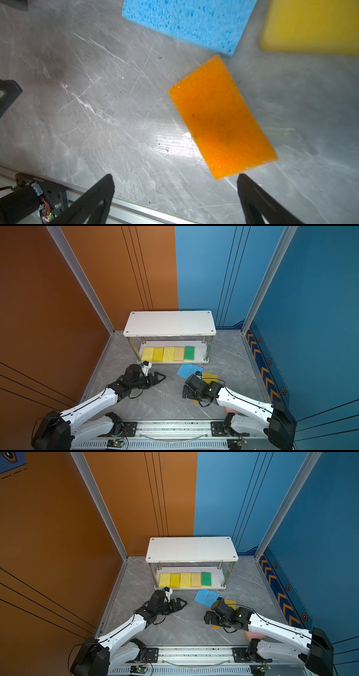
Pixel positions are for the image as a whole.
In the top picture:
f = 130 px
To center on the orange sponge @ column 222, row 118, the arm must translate right.
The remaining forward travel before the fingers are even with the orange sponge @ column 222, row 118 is 5.6 centimetres.
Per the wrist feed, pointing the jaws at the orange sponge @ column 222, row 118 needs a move up.
